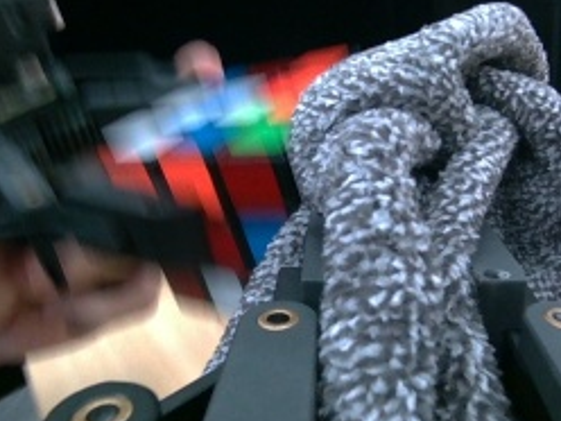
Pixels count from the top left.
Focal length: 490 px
Prompt: Can you tell me which is farther away, the cube @ (229, 155) or the cloth @ (417, 236)?
Response: cube

Prompt: The surface at (525, 401) is how far from the camera? In meters, please. Roughly is fine. Just the number.
Response: 0.07

Prompt: How far back from the lens is the surface at (145, 109)? In meters, please. Roughly is fine. Just the number.
Response: 0.19

Prompt: What distance separates the surface at (50, 372) from the camera? In meters, please. Roughly is fine. Just the number.
Response: 0.37

Prompt: Is it more than 0.048 m from the camera to the surface at (387, 227)? True or false?
Response: true

Prompt: What's the depth to the surface at (408, 417)? In meters, please. Roughly is fine. Just the number.
Response: 0.06

